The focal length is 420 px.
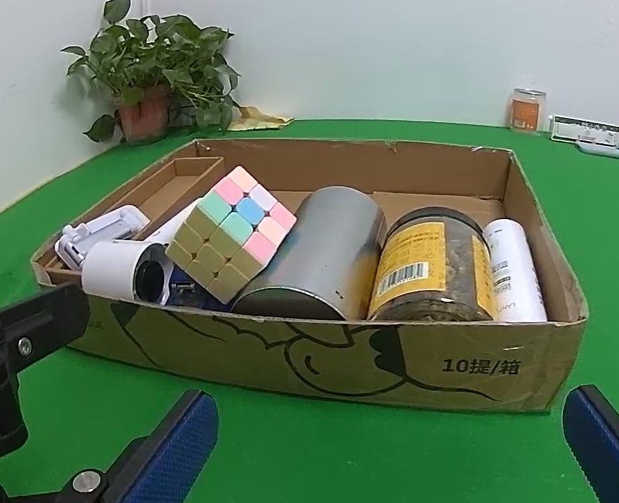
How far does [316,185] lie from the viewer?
1.920 feet

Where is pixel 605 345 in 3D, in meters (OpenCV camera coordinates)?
(0.241, 0.078, 0.276)

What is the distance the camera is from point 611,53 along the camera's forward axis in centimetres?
77.7

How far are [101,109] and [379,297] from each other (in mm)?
1099

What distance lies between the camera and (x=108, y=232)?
1.329 feet

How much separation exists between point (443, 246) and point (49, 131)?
39.47 inches

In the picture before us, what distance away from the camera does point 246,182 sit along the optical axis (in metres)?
0.301

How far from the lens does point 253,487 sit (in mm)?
219

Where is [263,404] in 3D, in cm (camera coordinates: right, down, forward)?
(-3.5, 10.5, 28.0)

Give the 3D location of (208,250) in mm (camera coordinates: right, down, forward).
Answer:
(-69, -1, 279)

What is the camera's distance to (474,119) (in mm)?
985

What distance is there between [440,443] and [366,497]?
5.8cm

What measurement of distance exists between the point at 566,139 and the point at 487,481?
90.6cm

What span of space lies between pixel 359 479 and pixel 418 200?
0.385 metres

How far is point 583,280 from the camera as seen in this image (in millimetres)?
360

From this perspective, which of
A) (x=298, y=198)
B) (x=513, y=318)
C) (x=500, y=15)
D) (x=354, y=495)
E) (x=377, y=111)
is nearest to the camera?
(x=354, y=495)

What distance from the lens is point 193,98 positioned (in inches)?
40.02

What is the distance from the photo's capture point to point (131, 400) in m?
0.282

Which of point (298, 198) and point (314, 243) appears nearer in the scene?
point (314, 243)

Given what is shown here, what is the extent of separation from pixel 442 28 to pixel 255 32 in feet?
1.612

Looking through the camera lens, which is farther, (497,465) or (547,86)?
(547,86)

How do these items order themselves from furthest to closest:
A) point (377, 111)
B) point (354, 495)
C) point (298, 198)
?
point (377, 111) > point (298, 198) > point (354, 495)
